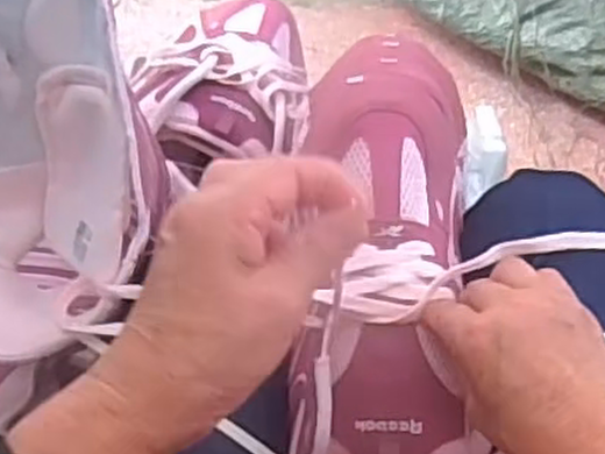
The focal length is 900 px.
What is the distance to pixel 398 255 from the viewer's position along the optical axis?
1.526 ft

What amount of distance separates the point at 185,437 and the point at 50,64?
0.301m

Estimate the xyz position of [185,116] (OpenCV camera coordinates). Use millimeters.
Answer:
(-77, -73, 632)

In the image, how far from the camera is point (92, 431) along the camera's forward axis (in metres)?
0.296

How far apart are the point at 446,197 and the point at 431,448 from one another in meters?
0.142

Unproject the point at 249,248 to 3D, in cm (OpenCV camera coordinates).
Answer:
(-1.8, 0.8, 32.3)

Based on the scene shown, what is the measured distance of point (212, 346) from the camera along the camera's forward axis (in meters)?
0.304

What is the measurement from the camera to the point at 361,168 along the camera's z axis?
1.573 feet

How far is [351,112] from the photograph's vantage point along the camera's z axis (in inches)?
19.22

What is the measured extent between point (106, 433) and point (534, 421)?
0.572ft

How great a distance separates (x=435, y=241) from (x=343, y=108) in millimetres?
87

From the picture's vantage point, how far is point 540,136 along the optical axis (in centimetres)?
93.7

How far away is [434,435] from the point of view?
44.9cm

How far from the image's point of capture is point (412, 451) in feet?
1.466

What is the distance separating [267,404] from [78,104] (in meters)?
0.206

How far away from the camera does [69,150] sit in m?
0.569

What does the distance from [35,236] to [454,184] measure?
27.2cm

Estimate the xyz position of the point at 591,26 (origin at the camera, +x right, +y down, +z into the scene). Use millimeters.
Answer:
(279, -191, 861)
